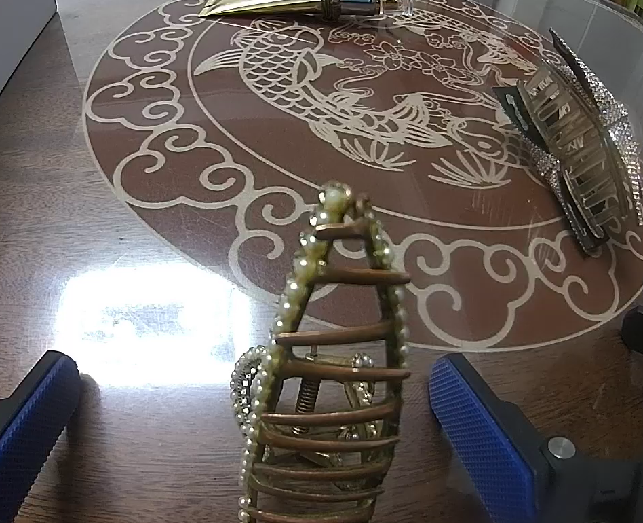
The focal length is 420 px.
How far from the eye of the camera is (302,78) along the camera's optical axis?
0.680 ft

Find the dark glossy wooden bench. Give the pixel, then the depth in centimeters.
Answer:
[5,242], 13.1 centimeters

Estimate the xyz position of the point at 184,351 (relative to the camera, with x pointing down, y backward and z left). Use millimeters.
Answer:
(28, -122, 41)

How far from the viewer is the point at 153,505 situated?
95mm

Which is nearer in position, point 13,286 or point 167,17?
point 13,286

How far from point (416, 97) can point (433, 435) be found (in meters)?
0.169

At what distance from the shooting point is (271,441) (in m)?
0.077

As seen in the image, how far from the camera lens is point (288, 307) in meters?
0.074

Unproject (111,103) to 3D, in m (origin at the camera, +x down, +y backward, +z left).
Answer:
(-0.080, -0.181, 0.104)

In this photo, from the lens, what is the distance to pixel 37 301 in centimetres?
12.1

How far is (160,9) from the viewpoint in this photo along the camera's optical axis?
246mm

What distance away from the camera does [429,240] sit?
0.158 m

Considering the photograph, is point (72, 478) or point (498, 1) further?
point (498, 1)

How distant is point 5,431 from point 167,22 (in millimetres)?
264

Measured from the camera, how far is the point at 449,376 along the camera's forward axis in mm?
112

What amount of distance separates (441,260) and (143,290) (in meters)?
0.107

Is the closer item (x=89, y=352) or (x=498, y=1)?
(x=89, y=352)

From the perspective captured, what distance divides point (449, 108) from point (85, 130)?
18.8 cm

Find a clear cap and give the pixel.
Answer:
(397, 1)

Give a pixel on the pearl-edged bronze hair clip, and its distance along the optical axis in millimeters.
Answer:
[324, 419], 77 millimeters
